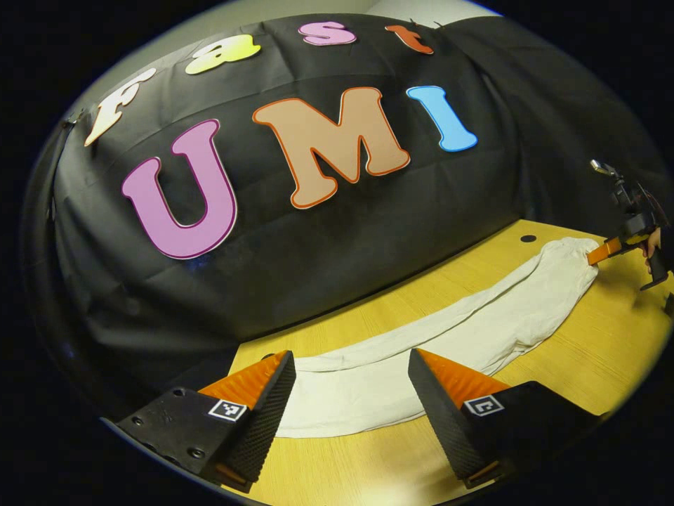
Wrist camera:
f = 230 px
1. Am I right that the cream trousers near (x=497, y=322) is closer to the camera than the black cloth wall near (x=393, y=232), or not? Write 1 for yes and 0 for no.
1
2. Let me know the depth of point (x=529, y=321).
Point (x=529, y=321) sits about 266 mm away.
3. From the camera, how far is point (x=253, y=292)?
Estimated at 528 mm.
4. Point (x=286, y=381) or point (x=354, y=270): which one is farther away from the camera?
Point (x=354, y=270), I'd say.
5. Determine whether point (x=313, y=344) is positioned farther from the camera than point (x=399, y=390). Write 1 for yes and 0 for no.
1
6. What's the distance to point (x=366, y=250) from the camera position?
That's 554 mm.
7. Can you estimate how far the black cloth wall near (x=393, y=232) is from the cream trousers near (x=497, y=322)?
About 345 mm.
8. how far away is point (x=313, y=344) from point (x=366, y=250)
Best guess: 298 mm.
